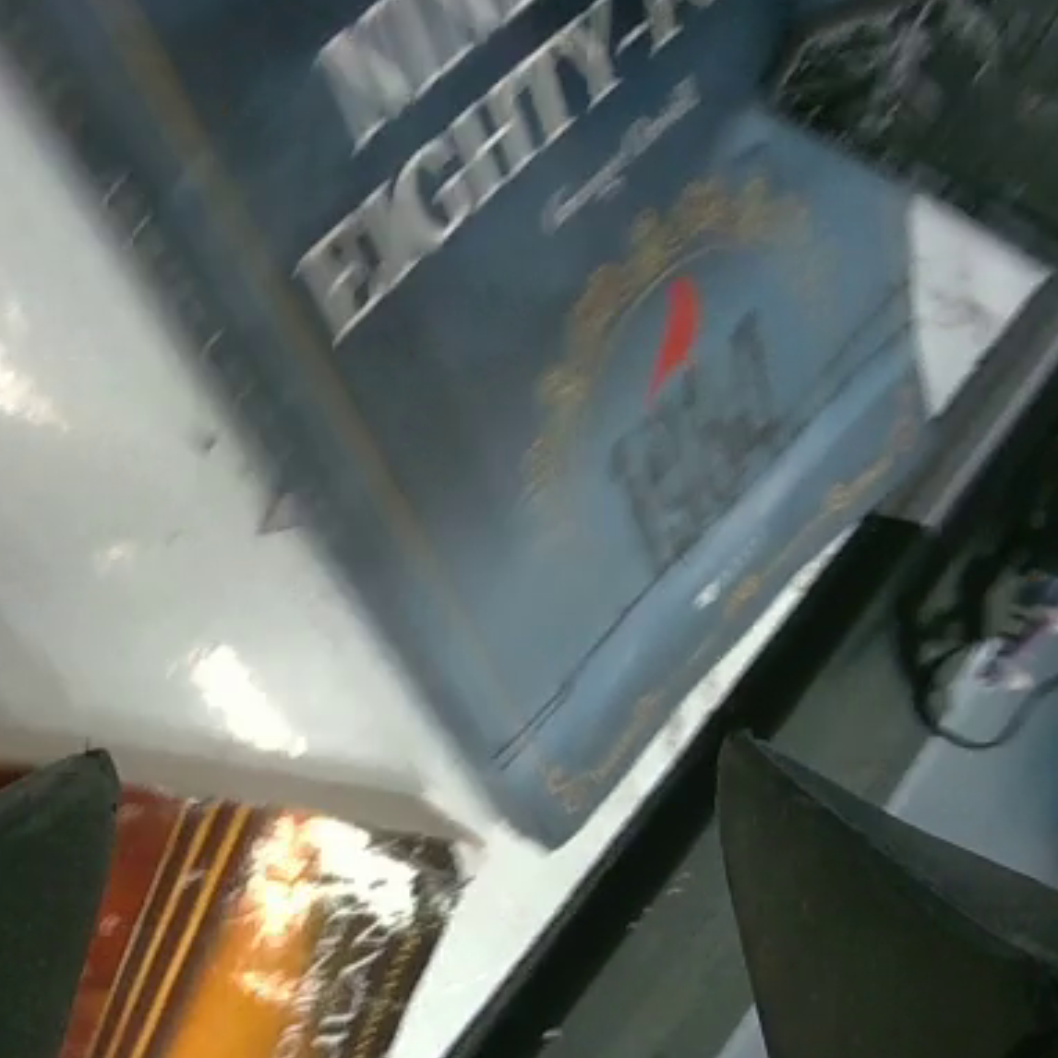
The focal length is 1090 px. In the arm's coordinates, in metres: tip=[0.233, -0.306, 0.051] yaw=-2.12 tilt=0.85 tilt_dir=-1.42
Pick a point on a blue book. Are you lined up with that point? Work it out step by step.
Blue book: at (549, 319)
Spot straight below the gripper: (229, 669)
Error right in the image ≈ 0.055 m
Error up in the image ≈ 0.054 m
Image right, in the arm's axes = (cos(yaw), sin(yaw)) = (cos(-2.12), sin(-2.12)) = (-0.522, -0.853)
Image up, in the arm's axes = (-sin(yaw), cos(yaw)) = (0.853, -0.522)
Move = error right × image right + error up × image up = 0.055 × (-0.522, -0.853) + 0.054 × (0.853, -0.522) = (0.017, -0.075) m
Goal = tip + move = (0.233, -0.306) + (0.017, -0.075) = (0.250, -0.381) m
Distance to move = √(0.017² + (-0.075)²) = 0.077 m
Lined up (within 0.02 m)? 0.077 ≥ 0.02, so no
